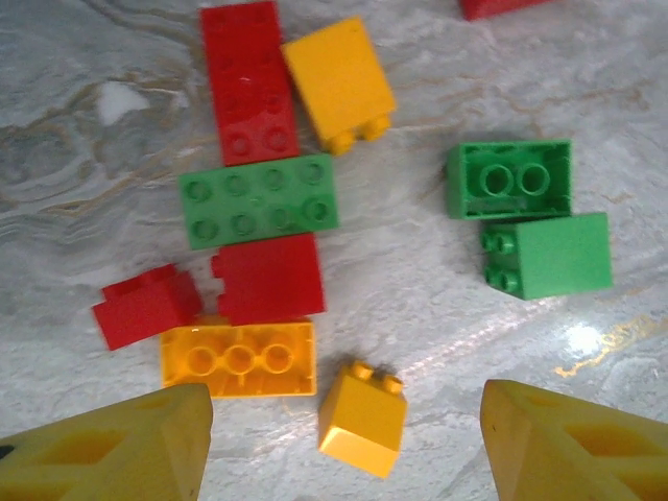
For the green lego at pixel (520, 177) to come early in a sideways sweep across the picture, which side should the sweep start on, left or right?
right
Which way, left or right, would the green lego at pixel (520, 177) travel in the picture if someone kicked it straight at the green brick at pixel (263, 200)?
left
